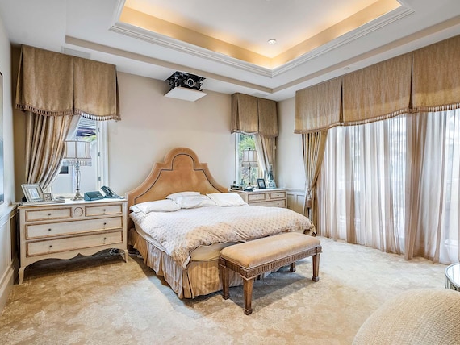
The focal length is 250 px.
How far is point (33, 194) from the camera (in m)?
2.994
